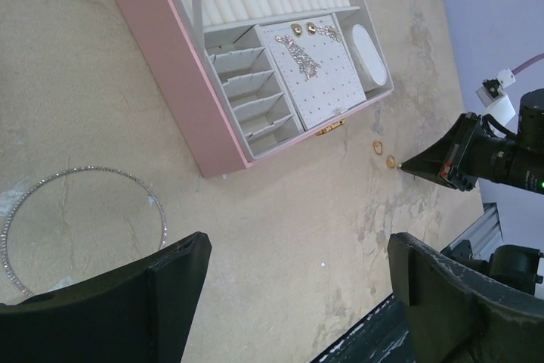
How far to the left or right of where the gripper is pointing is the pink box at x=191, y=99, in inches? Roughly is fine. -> Left by 4 inches.
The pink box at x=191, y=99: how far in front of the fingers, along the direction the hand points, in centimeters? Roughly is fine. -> 14 centimeters.
